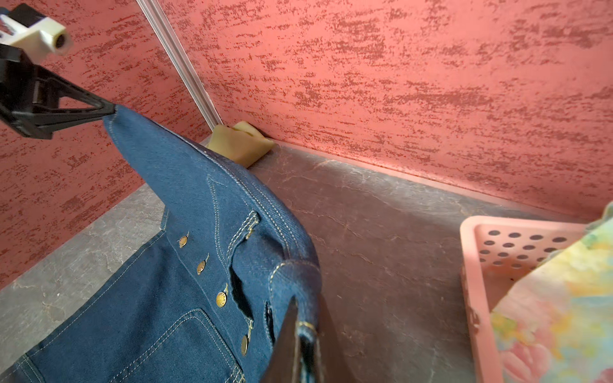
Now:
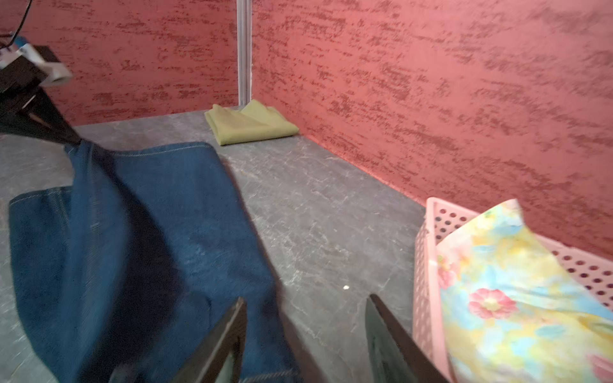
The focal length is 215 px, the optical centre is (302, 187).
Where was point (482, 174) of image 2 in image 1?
[549, 125]
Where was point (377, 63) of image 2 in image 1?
[324, 21]
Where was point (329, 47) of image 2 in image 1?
[259, 27]
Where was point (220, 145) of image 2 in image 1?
hidden
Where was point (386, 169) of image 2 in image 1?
[393, 153]
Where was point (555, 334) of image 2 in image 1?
out of view
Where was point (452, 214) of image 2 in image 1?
[513, 235]
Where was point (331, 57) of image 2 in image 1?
[268, 40]
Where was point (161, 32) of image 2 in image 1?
hidden
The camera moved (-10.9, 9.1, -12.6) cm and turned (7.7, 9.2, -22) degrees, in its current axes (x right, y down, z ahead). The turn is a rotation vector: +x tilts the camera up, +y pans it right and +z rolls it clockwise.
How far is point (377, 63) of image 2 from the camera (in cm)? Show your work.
Same point in image 1: (324, 21)
Lens distortion: small, but non-square pixels can throw off triangulation
Estimated depth ≈ 46.7 cm
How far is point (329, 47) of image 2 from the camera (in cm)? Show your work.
Same point in image 1: (259, 27)
Lens distortion: small, but non-square pixels can throw off triangulation
Estimated depth ≈ 53.8 cm
